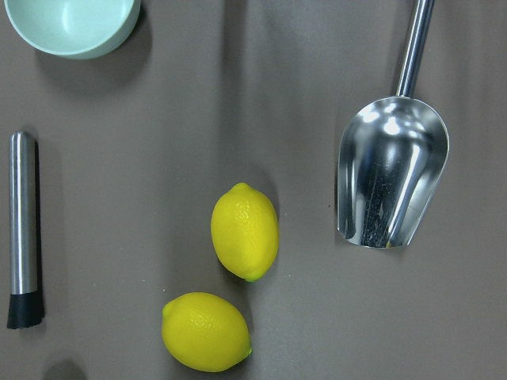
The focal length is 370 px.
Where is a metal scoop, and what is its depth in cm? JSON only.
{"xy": [394, 142], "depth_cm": 34.3}
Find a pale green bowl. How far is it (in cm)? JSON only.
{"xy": [78, 29], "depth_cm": 40.3}
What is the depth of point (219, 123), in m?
0.392
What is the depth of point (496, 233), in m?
0.365
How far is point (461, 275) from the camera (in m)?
0.367
